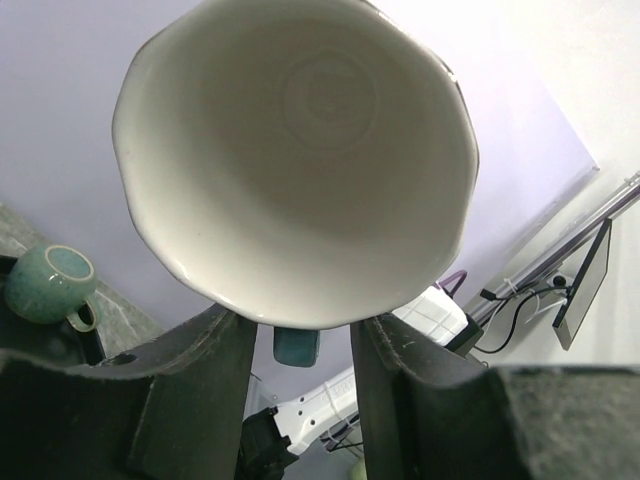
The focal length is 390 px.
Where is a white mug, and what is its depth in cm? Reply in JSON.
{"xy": [274, 229], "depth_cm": 12.1}
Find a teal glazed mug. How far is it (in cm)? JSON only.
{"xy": [52, 280], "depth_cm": 53.5}
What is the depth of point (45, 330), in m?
0.562
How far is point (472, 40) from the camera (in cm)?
69.8
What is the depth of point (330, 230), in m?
0.121
